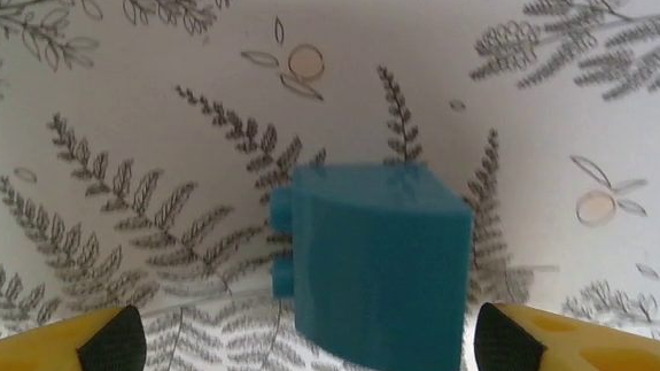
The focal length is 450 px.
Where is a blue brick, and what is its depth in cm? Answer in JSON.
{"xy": [377, 265], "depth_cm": 7.2}
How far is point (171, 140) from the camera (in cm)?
9.8
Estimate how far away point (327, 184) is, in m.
0.09
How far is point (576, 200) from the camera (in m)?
0.10
